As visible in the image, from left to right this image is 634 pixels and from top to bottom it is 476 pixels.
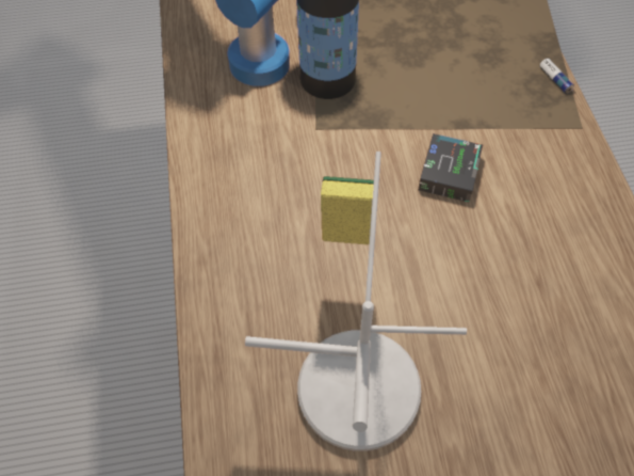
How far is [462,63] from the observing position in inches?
42.78

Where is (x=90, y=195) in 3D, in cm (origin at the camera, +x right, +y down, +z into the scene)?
(-68.8, -12.8, 207.4)

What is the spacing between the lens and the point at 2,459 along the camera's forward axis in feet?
5.436

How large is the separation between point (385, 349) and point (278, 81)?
48.3cm

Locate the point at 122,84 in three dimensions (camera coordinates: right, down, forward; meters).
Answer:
(-0.663, -0.521, 2.323)

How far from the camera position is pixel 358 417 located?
589mm

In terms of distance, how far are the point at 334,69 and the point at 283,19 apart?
0.690ft

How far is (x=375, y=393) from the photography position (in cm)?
78.1

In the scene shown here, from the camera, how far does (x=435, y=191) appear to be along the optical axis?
0.942 metres

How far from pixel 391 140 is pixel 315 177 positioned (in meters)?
0.132

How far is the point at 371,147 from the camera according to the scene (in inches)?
39.20

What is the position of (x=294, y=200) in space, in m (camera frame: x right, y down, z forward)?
(-0.031, -0.053, 0.947)

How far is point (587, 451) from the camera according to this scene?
2.474ft

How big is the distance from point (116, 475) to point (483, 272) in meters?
1.149

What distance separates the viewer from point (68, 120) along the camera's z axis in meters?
2.240

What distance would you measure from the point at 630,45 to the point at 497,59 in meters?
1.607

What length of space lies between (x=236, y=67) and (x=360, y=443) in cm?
59.8

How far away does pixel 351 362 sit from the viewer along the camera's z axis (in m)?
0.802

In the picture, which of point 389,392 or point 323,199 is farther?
point 389,392
